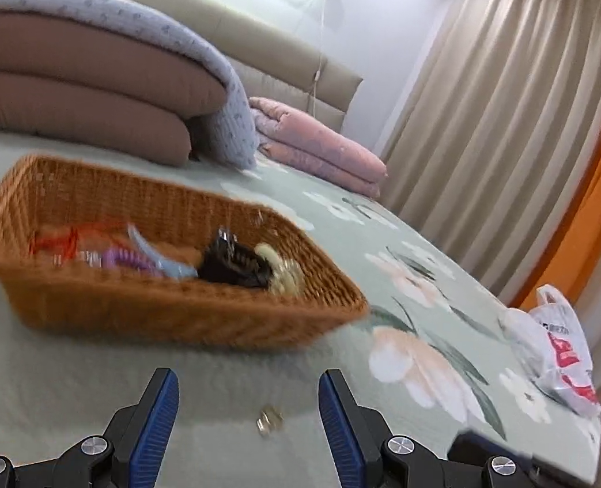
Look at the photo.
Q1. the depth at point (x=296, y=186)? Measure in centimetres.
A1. 103.1

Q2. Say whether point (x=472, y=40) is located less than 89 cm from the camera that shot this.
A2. No

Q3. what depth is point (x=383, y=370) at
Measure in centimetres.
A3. 33.1

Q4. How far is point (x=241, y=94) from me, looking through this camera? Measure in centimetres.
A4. 70.5

